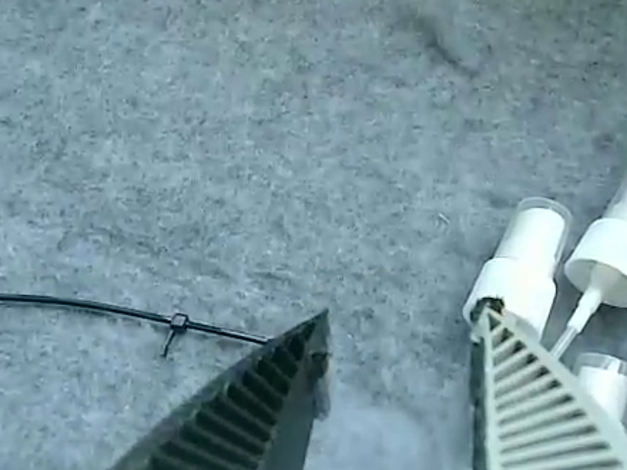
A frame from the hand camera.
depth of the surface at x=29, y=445 0.184m.
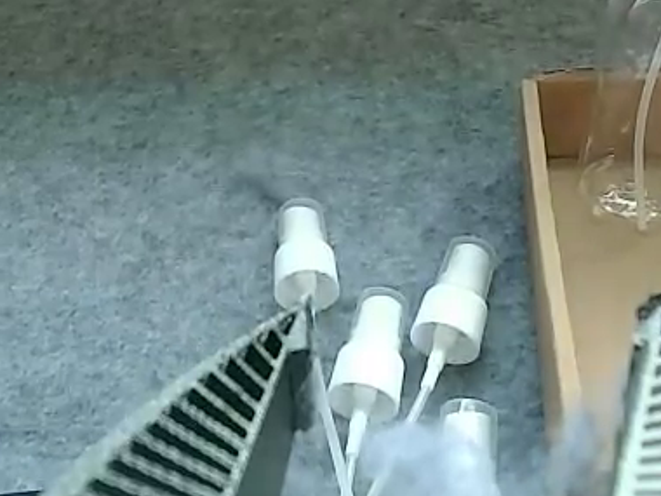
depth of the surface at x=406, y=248 0.294m.
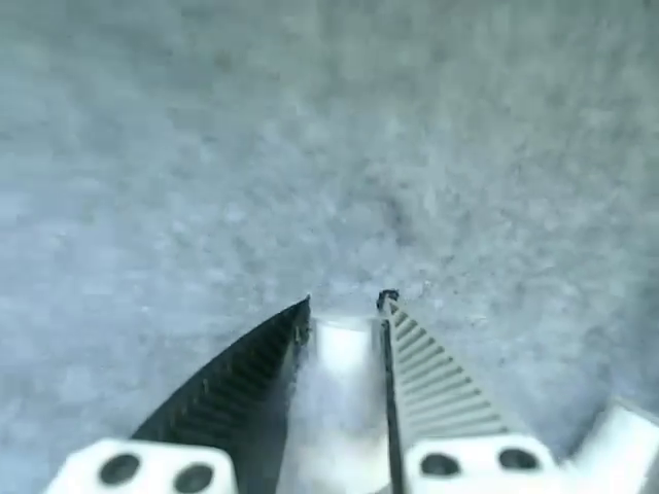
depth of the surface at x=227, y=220 0.141m.
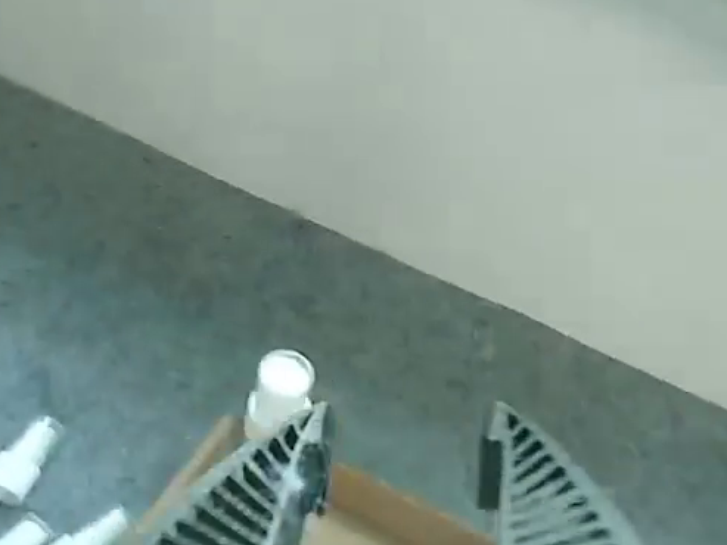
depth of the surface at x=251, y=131 0.430m.
